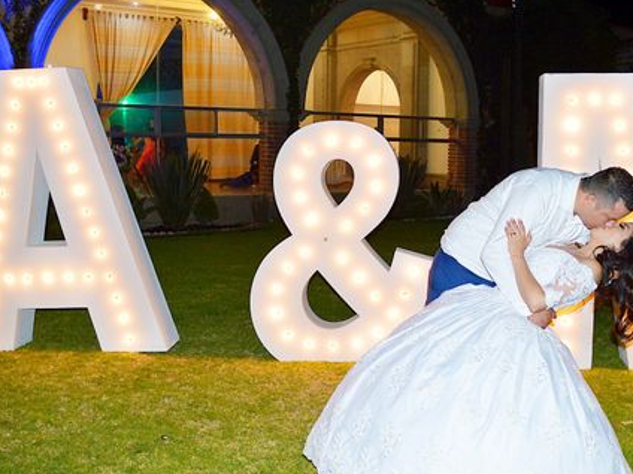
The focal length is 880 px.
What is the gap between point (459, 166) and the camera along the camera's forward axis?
64.1 feet

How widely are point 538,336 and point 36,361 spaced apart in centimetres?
408

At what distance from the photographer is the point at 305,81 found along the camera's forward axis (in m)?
16.9

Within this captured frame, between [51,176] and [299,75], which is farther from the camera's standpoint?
[299,75]

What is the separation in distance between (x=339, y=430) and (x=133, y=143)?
14462 millimetres

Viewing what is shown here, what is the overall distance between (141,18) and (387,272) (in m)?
15.5

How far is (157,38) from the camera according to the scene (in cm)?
2047

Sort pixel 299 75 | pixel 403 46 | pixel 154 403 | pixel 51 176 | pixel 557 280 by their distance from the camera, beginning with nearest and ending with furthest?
1. pixel 557 280
2. pixel 154 403
3. pixel 51 176
4. pixel 299 75
5. pixel 403 46

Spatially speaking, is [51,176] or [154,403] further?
[51,176]

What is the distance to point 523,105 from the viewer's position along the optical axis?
20.6 metres

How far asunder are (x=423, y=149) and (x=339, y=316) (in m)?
14.7

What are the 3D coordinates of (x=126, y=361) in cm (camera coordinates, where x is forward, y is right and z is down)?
(635, -137, 90)

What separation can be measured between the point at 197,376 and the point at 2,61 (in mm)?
9501

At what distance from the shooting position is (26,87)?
21.1 feet

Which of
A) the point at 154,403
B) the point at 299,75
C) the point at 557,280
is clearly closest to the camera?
the point at 557,280

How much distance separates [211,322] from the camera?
763 cm

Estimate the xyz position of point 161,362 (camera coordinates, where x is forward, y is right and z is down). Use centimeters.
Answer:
(631, -111, 91)

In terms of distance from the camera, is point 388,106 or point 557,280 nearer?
point 557,280

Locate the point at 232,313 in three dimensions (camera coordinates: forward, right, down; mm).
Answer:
(8010, -768, 703)

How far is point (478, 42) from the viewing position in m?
19.6

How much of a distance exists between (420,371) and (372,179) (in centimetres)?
275

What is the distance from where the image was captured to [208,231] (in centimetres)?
1428

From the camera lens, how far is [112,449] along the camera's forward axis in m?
4.67
